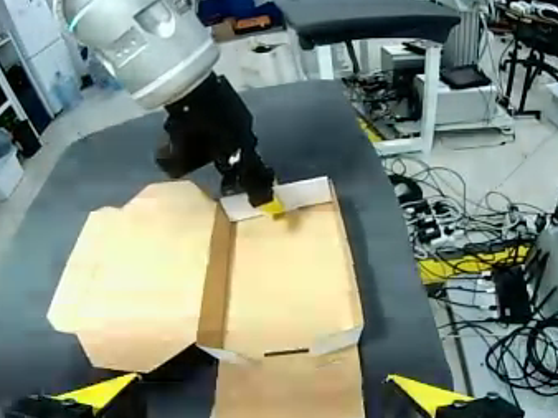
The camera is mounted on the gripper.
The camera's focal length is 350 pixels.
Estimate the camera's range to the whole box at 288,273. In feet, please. 1.2 feet.
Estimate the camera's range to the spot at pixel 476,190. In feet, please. 4.8 feet.
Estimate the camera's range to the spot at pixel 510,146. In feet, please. 5.5 feet.
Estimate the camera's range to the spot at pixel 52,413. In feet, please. 0.2 feet.
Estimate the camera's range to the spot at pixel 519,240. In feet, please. 3.8 feet.
